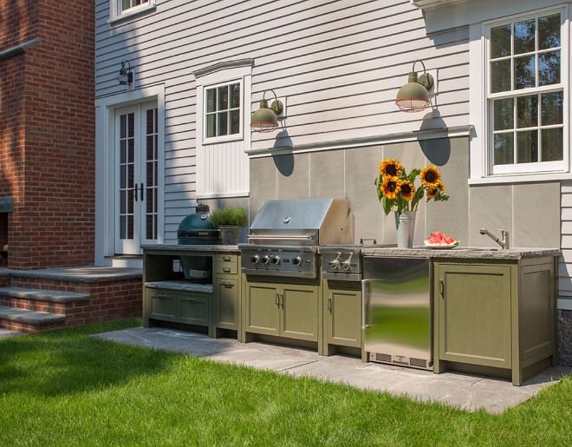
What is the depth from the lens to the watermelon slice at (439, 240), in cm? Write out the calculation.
Edge pixels: (423, 241), (459, 241)
Real size across the view ≈ 28.0 cm
Apparent size = 459 − 423 = 36 px
Focal length ≈ 590 px
Distance from the camera = focal length × real size ÷ apparent size = 590 × 28.0 ÷ 36 = 458.9 cm
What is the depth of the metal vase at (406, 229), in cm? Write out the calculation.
Edge pixels: (405, 210), (404, 248)
Real size across the view ≈ 31.8 cm
Apparent size = √((405 − 404)² + (248 − 210)²) = 38 px
Distance from the camera = focal length × real size ÷ apparent size = 590 × 31.8 ÷ 38 = 493.7 cm
